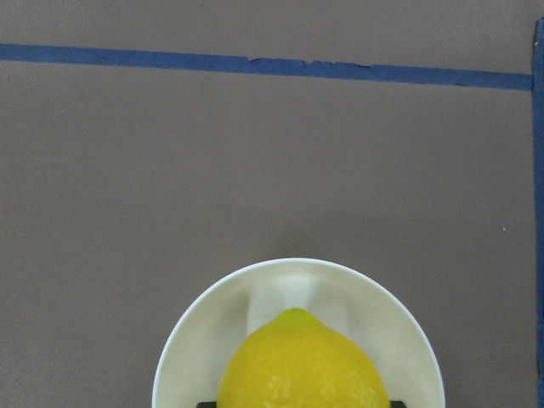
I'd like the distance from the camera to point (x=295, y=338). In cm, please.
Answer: Close to 14.5 centimetres.
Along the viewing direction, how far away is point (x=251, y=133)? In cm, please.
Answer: Approximately 22.1 centimetres.
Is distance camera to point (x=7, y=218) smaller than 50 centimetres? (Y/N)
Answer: Y
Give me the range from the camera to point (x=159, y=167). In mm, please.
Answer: Somewhere near 219 millimetres.
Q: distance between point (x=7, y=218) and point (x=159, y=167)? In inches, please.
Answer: I get 3.5 inches.
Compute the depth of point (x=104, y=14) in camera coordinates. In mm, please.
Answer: Roughly 227 millimetres from the viewpoint.
